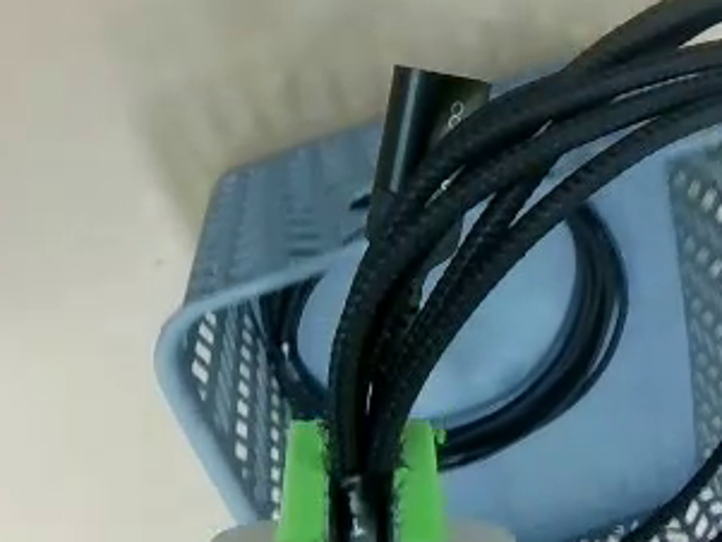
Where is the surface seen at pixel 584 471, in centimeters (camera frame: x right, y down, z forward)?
(12.2, 11.1, 46.0)

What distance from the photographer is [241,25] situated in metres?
0.330

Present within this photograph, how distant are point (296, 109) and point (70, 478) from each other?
8.87 inches

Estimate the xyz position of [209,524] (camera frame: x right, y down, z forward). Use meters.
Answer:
(-0.081, 0.135, 0.447)

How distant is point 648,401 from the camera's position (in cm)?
44.1

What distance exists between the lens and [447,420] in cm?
43.1

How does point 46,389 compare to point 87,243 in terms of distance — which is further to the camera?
point 46,389

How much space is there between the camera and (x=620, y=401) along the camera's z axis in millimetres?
439

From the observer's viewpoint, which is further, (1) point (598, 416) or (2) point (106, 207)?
(1) point (598, 416)

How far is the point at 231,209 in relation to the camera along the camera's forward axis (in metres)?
0.321

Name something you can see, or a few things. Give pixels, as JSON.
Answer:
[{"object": "basket", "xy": [233, 336]}]

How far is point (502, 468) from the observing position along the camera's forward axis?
45.1 centimetres

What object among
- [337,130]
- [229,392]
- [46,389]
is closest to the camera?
[229,392]

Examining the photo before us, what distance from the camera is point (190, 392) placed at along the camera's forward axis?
25.8 centimetres

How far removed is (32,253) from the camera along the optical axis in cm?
36.3

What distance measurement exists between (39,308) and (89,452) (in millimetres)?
85
